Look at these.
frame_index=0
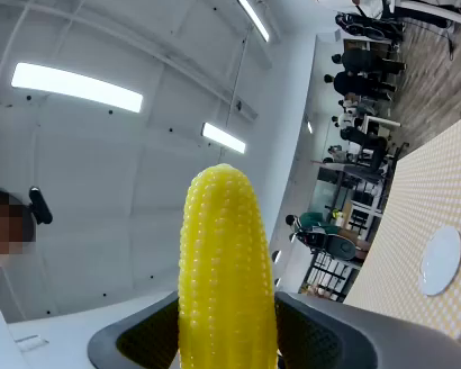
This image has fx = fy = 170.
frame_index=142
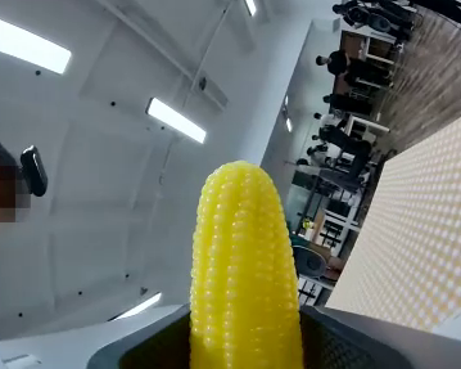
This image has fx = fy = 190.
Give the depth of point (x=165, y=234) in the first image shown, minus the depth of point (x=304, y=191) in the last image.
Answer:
-2.60 meters
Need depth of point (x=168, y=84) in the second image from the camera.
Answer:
~3.02 meters
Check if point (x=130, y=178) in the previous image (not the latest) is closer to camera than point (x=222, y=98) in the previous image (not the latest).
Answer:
yep
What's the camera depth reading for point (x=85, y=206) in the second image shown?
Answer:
~2.50 meters
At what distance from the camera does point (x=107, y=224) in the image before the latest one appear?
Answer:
~2.28 meters
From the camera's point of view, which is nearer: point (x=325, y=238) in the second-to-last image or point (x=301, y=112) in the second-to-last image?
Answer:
point (x=325, y=238) in the second-to-last image
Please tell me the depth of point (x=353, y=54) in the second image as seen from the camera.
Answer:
~3.74 meters
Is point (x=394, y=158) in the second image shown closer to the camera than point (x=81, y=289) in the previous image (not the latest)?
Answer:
yep
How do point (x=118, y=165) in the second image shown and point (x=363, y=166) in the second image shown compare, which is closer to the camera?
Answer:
point (x=363, y=166) in the second image shown
